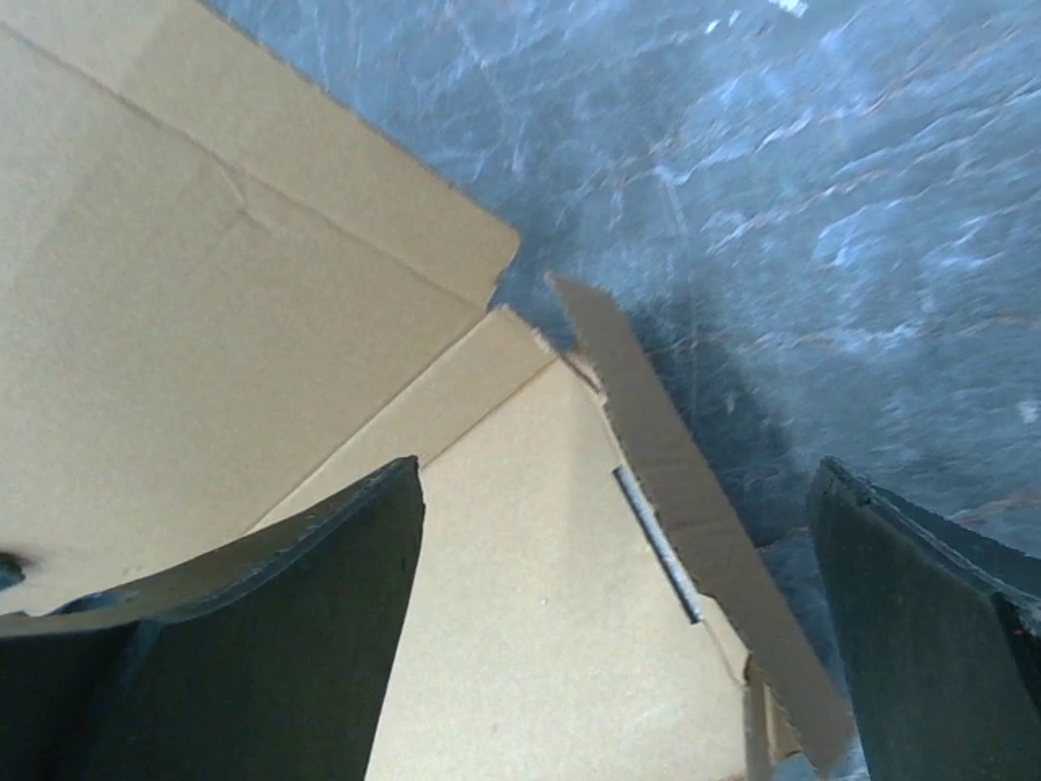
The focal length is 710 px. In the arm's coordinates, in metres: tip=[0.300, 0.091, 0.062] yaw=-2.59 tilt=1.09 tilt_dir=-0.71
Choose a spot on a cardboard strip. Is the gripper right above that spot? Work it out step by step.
Cardboard strip: pixel (693, 511)
Spot straight below the gripper: (675, 472)
Offset right in the picture ≈ 0.008 m
Offset up in the picture ≈ -0.010 m
Picture right, in the arm's axes = (cos(yaw), sin(yaw)) = (cos(-2.59), sin(-2.59)) = (-0.852, -0.524)
Picture up, in the arm's axes = (-sin(yaw), cos(yaw)) = (0.524, -0.852)
Move = offset right × picture right + offset up × picture up = 0.008 × (-0.852, -0.524) + (-0.010) × (0.524, -0.852) = (-0.012, 0.004) m
New position = tip + move = (0.300, 0.091) + (-0.012, 0.004) = (0.288, 0.095) m
Distance to move = √((-0.012)² + 0.004²) = 0.013 m
Lined up (within 0.02 m)? 0.013 < 0.02, so yes
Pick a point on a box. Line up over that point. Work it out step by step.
Box: pixel (220, 332)
Spot straight below the gripper: (675, 472)
Offset right in the picture ≈ -0.108 m
Offset up in the picture ≈ 0.037 m
Picture right, in the arm's axes = (cos(yaw), sin(yaw)) = (cos(-2.59), sin(-2.59)) = (-0.852, -0.524)
Picture up, in the arm's axes = (-sin(yaw), cos(yaw)) = (0.524, -0.852)
Move = offset right × picture right + offset up × picture up = -0.108 × (-0.852, -0.524) + 0.037 × (0.524, -0.852) = (0.111, 0.025) m
New position = tip + move = (0.300, 0.091) + (0.111, 0.025) = (0.411, 0.116) m
Distance to move = √(0.111² + 0.025²) = 0.114 m
Lined up to begin with (within 0.02 m)? 0.114 ≥ 0.02, so no
